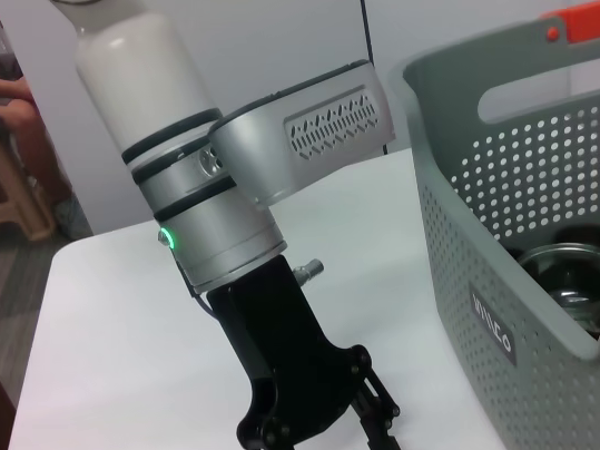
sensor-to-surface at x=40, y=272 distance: 88.7 in
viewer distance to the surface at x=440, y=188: 14.4 in
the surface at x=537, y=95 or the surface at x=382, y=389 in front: the surface at x=382, y=389
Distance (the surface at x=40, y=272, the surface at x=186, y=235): 81.8 in
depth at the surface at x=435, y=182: 14.7 in
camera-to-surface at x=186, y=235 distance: 13.3 in
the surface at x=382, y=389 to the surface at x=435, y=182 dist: 4.9 in
